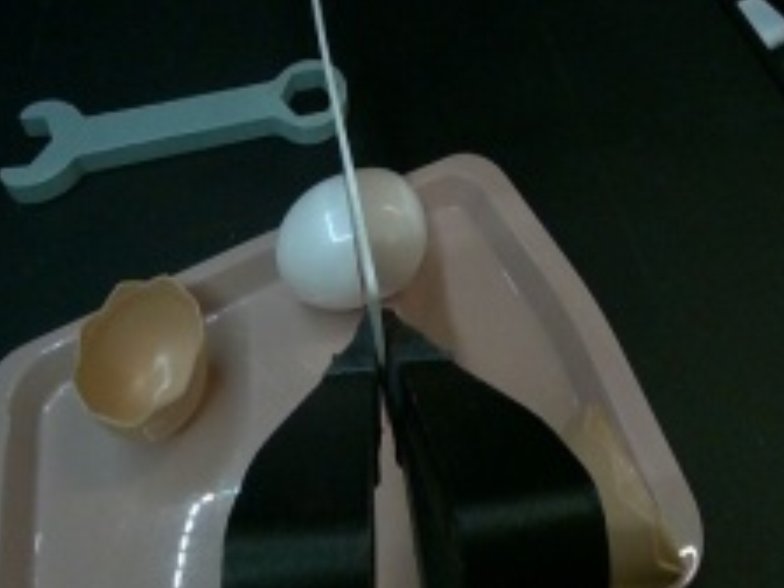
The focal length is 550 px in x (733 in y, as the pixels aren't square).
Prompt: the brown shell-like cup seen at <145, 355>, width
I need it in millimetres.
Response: 42 mm

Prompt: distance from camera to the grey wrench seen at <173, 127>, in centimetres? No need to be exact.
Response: 24 cm

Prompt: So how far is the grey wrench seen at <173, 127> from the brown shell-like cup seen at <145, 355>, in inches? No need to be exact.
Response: 3 in

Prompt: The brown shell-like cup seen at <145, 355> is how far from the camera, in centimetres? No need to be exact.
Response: 19 cm

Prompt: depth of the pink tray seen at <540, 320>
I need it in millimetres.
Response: 208 mm

